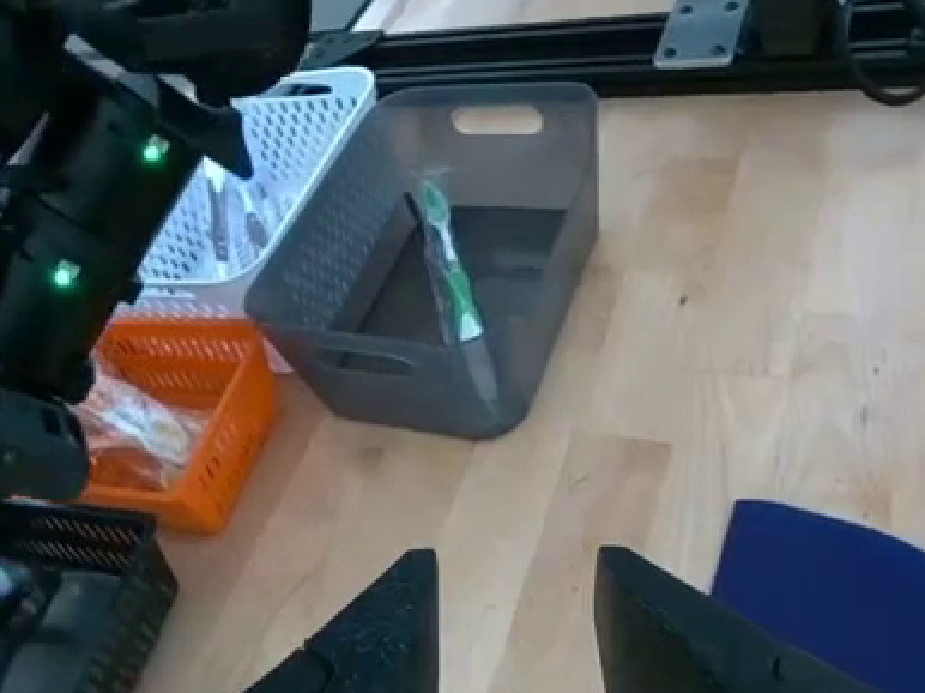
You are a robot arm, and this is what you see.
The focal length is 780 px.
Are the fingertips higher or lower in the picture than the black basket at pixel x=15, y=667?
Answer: higher
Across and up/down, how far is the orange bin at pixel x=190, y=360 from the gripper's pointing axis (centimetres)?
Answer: left: 15.4, down: 5.4
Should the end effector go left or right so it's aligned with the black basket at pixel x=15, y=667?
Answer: left
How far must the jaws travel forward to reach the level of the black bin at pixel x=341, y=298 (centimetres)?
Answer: 35.9
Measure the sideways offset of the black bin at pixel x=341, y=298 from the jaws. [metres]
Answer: left: 0.069
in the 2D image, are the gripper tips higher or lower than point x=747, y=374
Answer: lower
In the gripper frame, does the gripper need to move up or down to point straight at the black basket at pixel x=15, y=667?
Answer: down
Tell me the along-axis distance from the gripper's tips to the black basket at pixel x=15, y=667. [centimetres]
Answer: 22.5
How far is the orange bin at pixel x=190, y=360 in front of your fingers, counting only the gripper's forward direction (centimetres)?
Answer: 33.6
